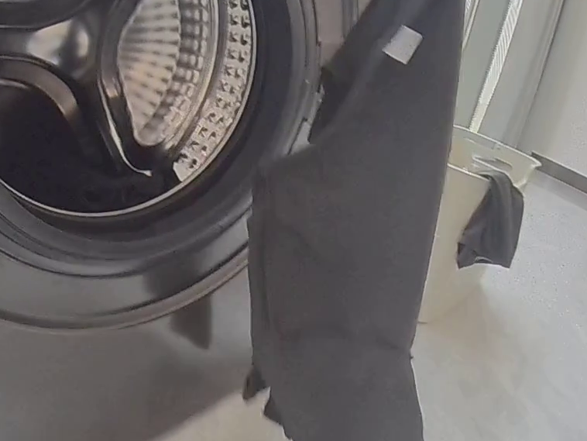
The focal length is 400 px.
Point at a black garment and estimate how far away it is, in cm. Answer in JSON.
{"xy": [491, 237], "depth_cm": 67.9}
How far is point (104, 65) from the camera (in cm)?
45.7
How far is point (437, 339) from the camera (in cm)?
75.6
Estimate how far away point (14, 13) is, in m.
0.339
